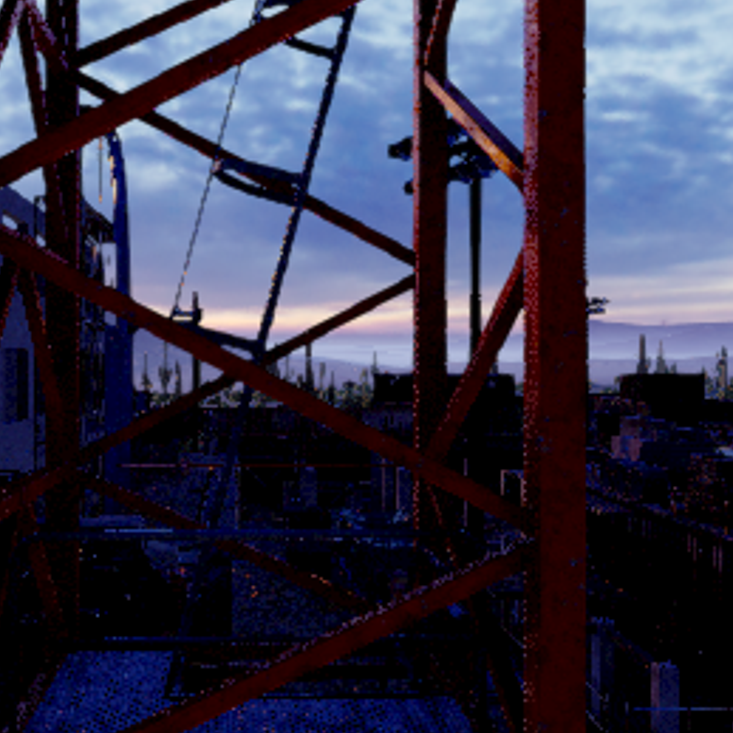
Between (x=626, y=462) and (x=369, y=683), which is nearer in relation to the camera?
(x=369, y=683)

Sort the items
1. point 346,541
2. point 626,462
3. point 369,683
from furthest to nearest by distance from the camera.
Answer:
point 626,462, point 346,541, point 369,683

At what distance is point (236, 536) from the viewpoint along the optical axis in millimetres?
4132

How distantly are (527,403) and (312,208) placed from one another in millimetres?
2583

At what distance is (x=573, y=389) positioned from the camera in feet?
11.5

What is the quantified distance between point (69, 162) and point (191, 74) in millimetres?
2449

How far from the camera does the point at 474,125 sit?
4.59 m

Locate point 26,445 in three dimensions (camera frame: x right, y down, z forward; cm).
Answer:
(-1082, 254, 2775)

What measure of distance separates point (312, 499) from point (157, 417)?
4387 cm

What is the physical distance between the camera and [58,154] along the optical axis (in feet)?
10.8

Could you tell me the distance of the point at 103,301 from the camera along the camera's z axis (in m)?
3.29

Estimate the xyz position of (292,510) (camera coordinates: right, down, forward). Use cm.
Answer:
(-246, 464, 2895)

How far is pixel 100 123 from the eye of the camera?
129 inches

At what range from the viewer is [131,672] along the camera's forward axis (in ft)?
17.1

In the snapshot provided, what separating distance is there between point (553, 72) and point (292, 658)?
2.40 meters

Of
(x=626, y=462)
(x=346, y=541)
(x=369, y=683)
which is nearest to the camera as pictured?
(x=369, y=683)

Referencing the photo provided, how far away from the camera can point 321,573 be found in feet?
90.7

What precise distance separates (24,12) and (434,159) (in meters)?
2.59

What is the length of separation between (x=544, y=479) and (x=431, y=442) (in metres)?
2.15

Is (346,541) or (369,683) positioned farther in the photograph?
(346,541)

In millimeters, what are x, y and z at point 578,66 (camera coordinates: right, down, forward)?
(778, -1122, 3489)

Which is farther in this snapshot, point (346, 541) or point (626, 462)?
point (626, 462)

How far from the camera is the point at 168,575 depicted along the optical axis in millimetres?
27277
